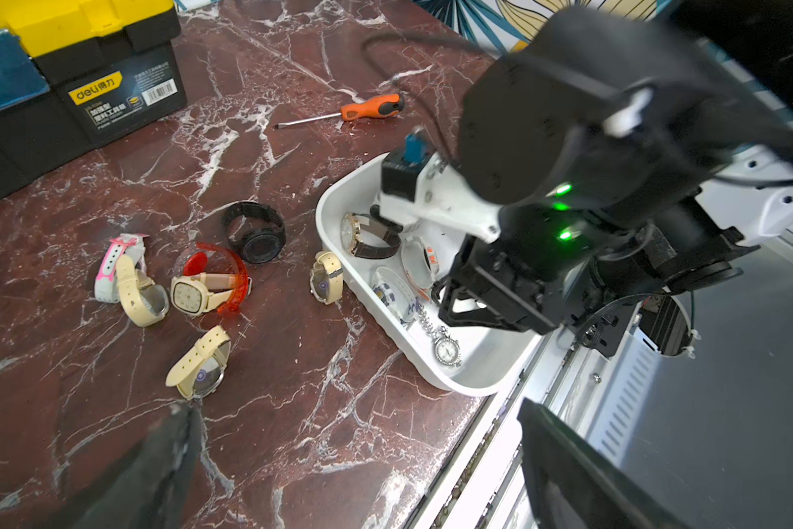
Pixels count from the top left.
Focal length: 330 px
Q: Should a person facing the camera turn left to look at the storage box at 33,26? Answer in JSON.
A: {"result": "no"}
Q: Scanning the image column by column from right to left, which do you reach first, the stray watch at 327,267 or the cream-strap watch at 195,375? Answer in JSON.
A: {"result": "the stray watch"}
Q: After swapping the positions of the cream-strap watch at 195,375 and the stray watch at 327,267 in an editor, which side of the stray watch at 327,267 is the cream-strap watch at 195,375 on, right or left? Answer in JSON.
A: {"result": "right"}
